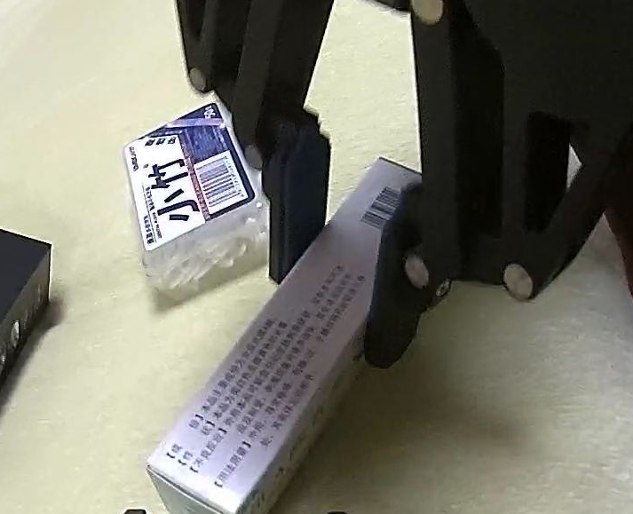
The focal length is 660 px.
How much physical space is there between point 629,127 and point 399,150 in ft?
0.63

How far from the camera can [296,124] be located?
0.573 feet

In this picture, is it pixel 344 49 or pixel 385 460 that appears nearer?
pixel 385 460

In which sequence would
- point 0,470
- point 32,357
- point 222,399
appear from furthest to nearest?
point 32,357
point 0,470
point 222,399

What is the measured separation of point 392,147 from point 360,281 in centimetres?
11.4

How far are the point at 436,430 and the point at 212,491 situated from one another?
0.240 feet

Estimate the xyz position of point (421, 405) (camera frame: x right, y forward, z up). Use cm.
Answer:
(3.2, 19.7, -4.4)

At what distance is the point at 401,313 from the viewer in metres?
0.17

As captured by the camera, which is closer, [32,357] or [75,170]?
[32,357]

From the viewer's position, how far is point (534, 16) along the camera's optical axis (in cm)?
9.8

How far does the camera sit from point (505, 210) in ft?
0.41

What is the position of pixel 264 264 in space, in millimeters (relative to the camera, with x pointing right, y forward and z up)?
(-20, 262, -3)

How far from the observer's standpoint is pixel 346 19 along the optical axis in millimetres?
374

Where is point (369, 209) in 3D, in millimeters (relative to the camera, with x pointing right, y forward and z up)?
(17, 212, 15)

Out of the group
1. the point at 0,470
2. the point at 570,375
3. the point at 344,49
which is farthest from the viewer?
the point at 344,49

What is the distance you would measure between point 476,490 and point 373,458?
0.03 m

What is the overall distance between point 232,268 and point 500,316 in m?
0.11

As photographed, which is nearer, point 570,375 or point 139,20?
point 570,375

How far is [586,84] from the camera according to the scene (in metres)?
0.10

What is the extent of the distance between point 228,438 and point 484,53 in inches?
4.08

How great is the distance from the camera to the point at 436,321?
21.7 cm

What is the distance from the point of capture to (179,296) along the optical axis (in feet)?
0.88

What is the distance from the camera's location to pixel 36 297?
0.30m
